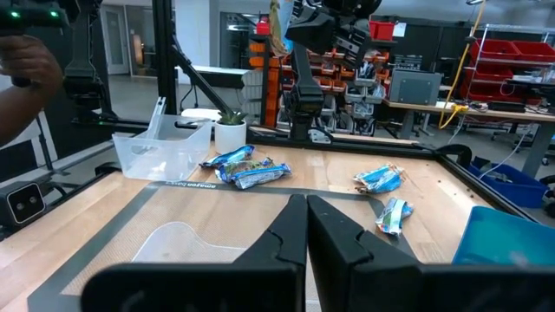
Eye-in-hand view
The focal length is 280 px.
- Forward gap along the gripper's axis between gripper tips and the blue bin at column 506, row 239?
- Close to 20.4 cm.
- The blue bin at column 506, row 239 on the left side of the tool? Answer yes or no.
- no
- What vertical offset, in the gripper frame, lies between the blue bin at column 506, row 239 and the gripper's approach axis?
- Shift 17.1 cm down to line up.
